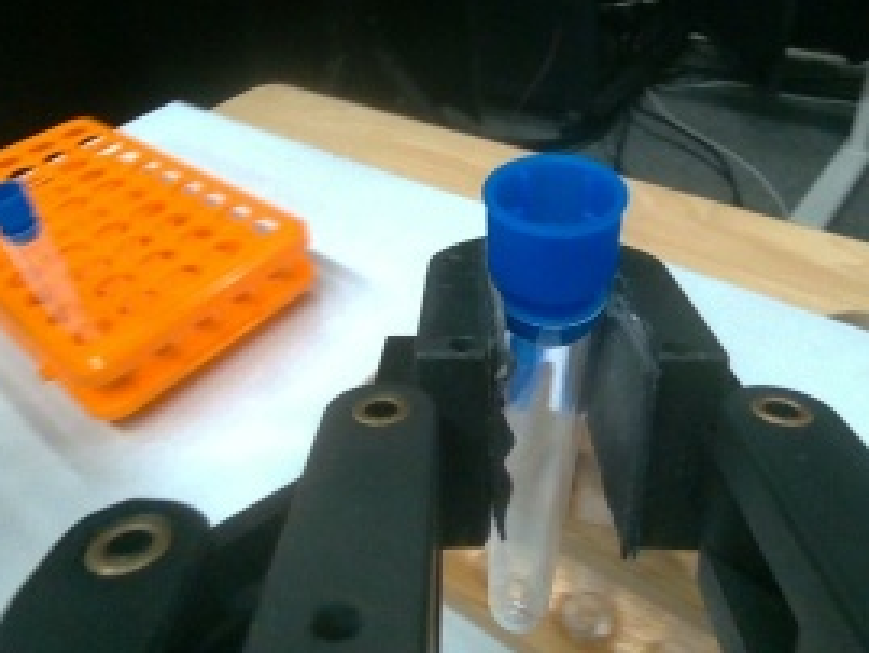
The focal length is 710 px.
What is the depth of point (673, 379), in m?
0.074
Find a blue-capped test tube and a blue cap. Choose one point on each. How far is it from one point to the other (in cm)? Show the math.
Blue-capped test tube: at (1, 202), depth ≈ 24.5 cm
Blue cap: at (554, 195), depth ≈ 7.2 cm
Difference across the image ≈ 17.4 cm
Depth difference = 24.5 - 7.2 = 17.3 cm
Total distance = sqrt(difference across the image^2 + depth difference^2) = sqrt(17.4^2 + 17.3^2) = 24.5 cm
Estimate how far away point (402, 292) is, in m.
0.374
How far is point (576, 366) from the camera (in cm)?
8.1
